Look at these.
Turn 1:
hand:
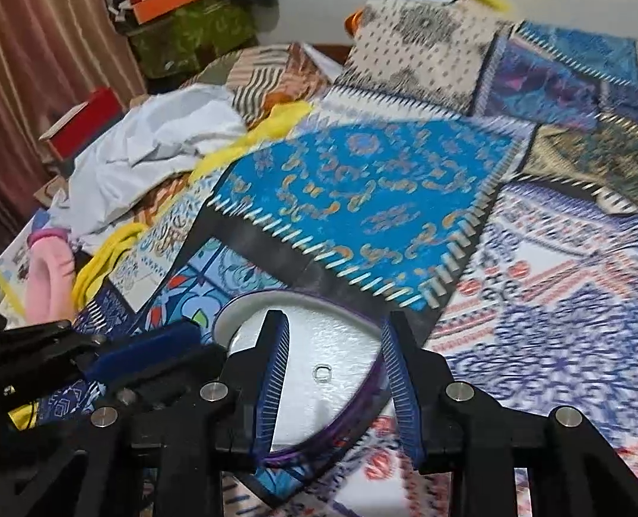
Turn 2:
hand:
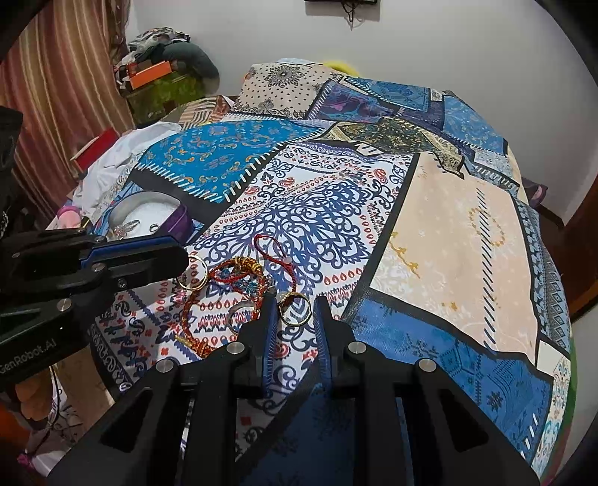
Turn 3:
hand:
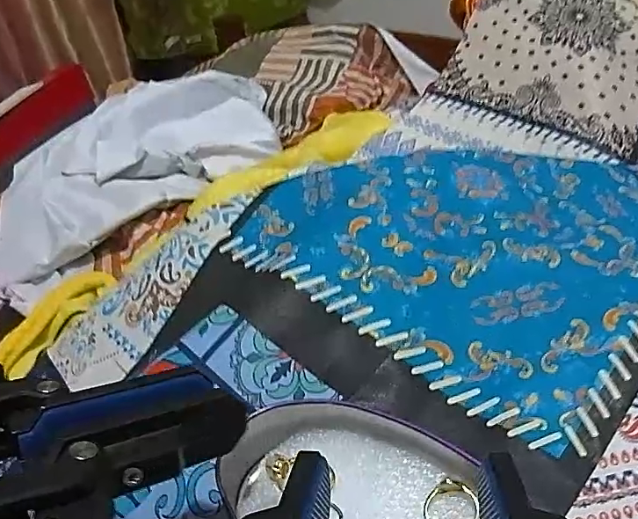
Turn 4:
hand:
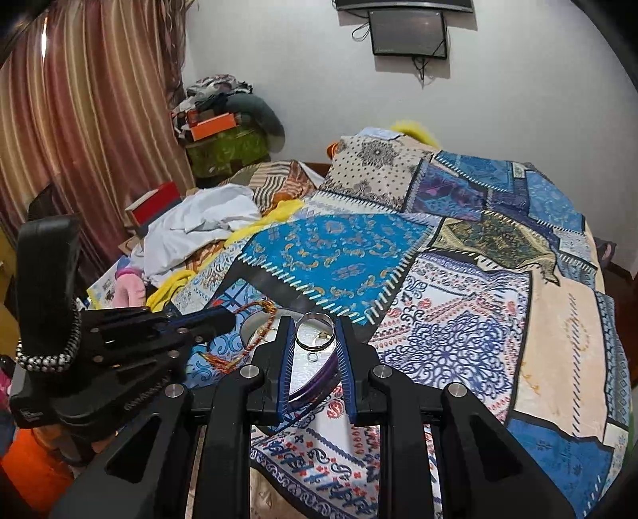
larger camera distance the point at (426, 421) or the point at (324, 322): the point at (324, 322)
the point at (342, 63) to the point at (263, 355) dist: 61.9 in
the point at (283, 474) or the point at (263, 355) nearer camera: the point at (263, 355)
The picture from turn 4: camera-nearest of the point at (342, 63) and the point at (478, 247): the point at (478, 247)
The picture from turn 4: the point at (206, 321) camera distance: 6.6 in
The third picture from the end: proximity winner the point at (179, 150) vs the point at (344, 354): the point at (344, 354)
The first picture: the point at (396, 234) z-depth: 10.5 in
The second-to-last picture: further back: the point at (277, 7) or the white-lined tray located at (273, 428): the point at (277, 7)
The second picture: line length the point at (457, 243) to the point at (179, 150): 14.2 in
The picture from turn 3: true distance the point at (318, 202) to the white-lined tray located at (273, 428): 5.9 in
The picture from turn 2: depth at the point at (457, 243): 6.3 in
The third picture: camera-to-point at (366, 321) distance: 9.6 in
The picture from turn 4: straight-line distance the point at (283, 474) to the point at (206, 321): 4.8 in
